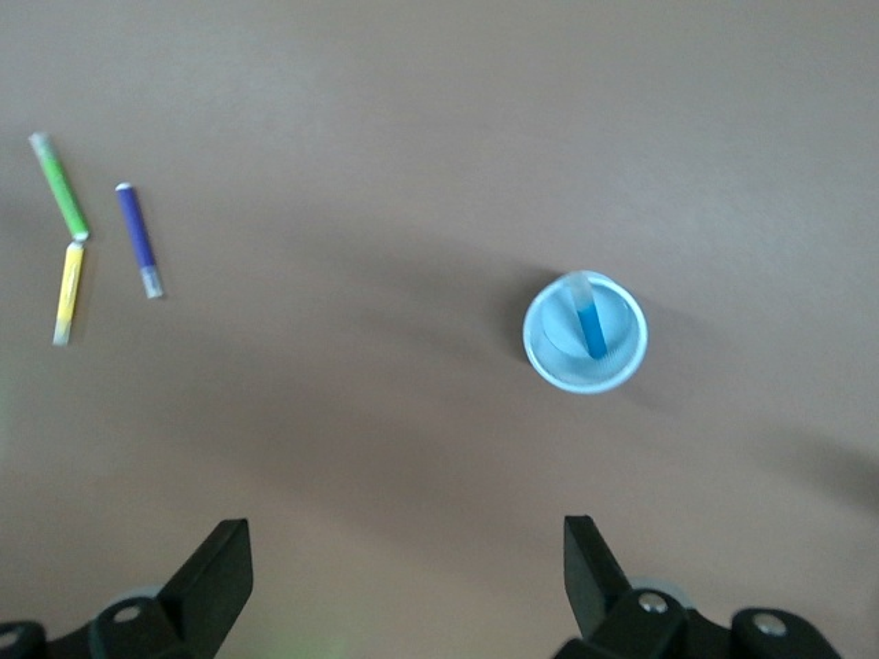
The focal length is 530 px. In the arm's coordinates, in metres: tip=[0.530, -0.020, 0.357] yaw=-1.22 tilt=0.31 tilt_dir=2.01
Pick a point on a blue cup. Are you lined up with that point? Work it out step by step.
Blue cup: at (559, 357)
Where the gripper would land: (527, 360)
Offset right in the image ≈ 0.019 m
Offset up in the image ≈ -0.009 m
Image right, in the arm's axes = (cos(yaw), sin(yaw)) = (cos(-1.22), sin(-1.22)) = (0.344, -0.939)
Image up, in the arm's axes = (-sin(yaw), cos(yaw)) = (0.939, 0.344)
Move = offset right · image right + offset up · image up = 0.019 · (0.344, -0.939) + (-0.009) · (0.939, 0.344) = (-0.002, -0.021) m
Target = tip + move = (0.530, -0.020) + (-0.002, -0.021) = (0.528, -0.041) m
Distance to move = √((-0.002)² + (-0.021)²) = 0.021 m
Lined up (within 0.02 m)? 0.021 ≥ 0.02, so no
